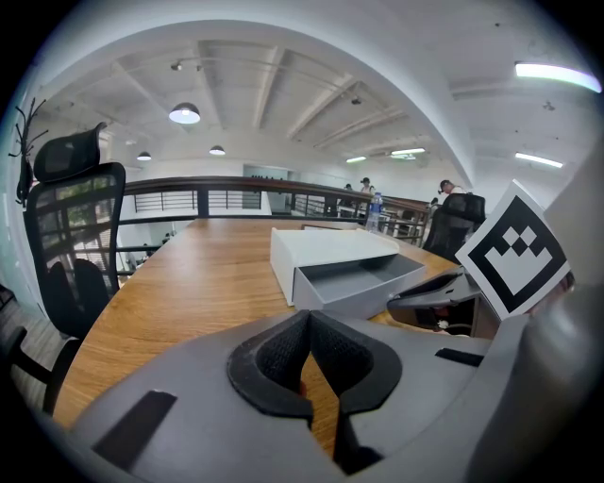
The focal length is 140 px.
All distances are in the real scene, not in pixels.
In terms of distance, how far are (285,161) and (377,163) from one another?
3880mm

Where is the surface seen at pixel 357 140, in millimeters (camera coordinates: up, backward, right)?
(3723, -4472, 1912)

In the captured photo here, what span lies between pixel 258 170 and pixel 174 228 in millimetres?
3853

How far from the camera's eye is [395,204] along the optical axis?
1279mm

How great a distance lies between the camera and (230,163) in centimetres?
468.5

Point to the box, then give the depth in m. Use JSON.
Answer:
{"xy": [325, 248], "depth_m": 0.235}

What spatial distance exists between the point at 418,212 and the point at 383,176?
4.650m

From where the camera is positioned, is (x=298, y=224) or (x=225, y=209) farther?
(x=225, y=209)

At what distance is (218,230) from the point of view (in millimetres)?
487

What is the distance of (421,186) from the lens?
4169 millimetres

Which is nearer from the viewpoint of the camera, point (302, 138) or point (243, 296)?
point (243, 296)

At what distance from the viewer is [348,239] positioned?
0.302 m

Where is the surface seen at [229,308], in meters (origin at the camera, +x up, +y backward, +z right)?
(-0.094, -0.173, -0.105)

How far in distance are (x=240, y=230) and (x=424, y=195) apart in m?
6.014

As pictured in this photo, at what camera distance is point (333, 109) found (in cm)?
307.6

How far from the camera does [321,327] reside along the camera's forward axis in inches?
3.48

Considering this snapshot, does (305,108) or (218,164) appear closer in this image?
(305,108)

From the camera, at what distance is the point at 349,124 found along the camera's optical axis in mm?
3592
